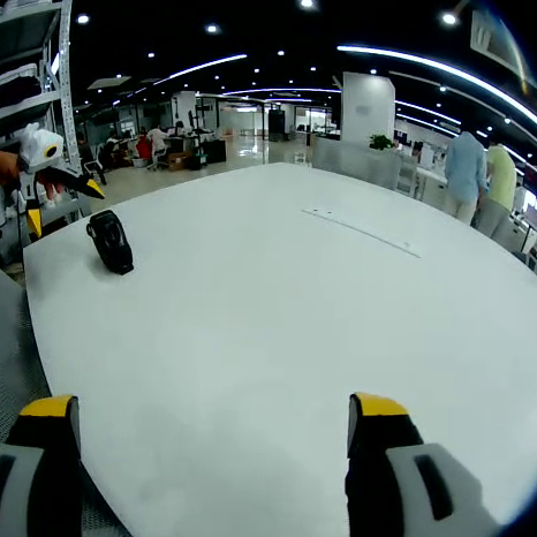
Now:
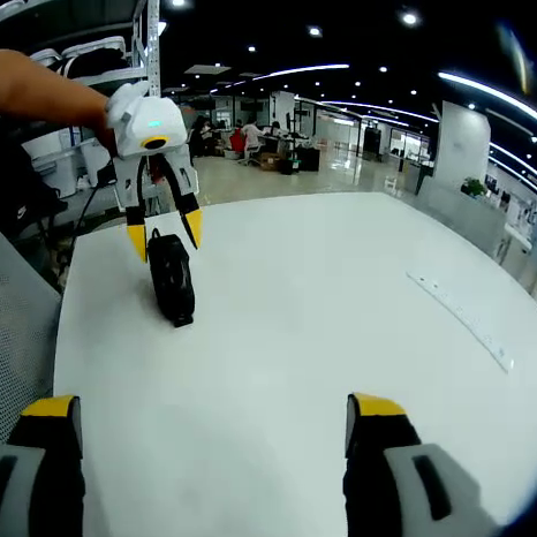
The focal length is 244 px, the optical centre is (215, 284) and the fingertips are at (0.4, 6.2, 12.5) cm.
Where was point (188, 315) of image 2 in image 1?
[129, 263]
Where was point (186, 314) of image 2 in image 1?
[127, 263]
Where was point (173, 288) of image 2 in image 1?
[114, 245]
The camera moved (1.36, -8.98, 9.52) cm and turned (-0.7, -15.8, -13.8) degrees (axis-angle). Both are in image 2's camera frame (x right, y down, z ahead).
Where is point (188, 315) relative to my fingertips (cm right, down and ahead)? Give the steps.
In image 1: (129, 263)
Lens distortion: small
Without the rotation = (129, 263) rotated by (0.7, 15.8, 13.8) degrees = (206, 250)
Disparity in y = 250 - 315 = -65 px
Pixels from centre = 250 - 284 = -34 px
Depth = (focal length * move down - pixels from centre * move ahead) / disparity = (244 * (-8.98) - (-34) * 9.52) / (-65) = (-2191.12 - (-323.68)) / (-65) = -1867.44 / (-65) = 28.7 cm
Right of the camera = (x - centre x) * depth / focal length = (188 - 215) * 28.7 / 244 = -3.2 cm
Down from the camera = (y - centre y) * depth / focal length = (315 - 284) * 28.7 / 244 = 3.6 cm
Offset = (right, down, depth) - fingertips = (-3.2, 3.6, 28.7) - (0.4, 6.2, 12.5) = (-3.6, -2.6, 16.2) cm
Would the fingertips close on that exact spot? no
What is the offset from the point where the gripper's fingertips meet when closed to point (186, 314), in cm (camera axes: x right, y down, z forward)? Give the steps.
In image 1: (127, 263)
Lens distortion: small
Without the rotation = (127, 263) rotated by (0.7, 15.8, 13.8) degrees = (204, 250)
Disparity in y = 250 - 314 = -64 px
Pixels from centre = 250 - 284 = -34 px
Depth = (focal length * move down - pixels from centre * move ahead) / disparity = (244 * (-8.98) - (-34) * 9.52) / (-64) = (-2191.12 - (-323.68)) / (-64) = -1867.44 / (-64) = 29.2 cm
Right of the camera = (x - centre x) * depth / focal length = (186 - 215) * 29.2 / 244 = -3.5 cm
Down from the camera = (y - centre y) * depth / focal length = (314 - 284) * 29.2 / 244 = 3.6 cm
Offset = (right, down, depth) - fingertips = (-3.5, 3.6, 29.2) - (0.4, 6.2, 12.5) = (-3.9, -2.6, 16.7) cm
Would the fingertips close on that exact spot? no
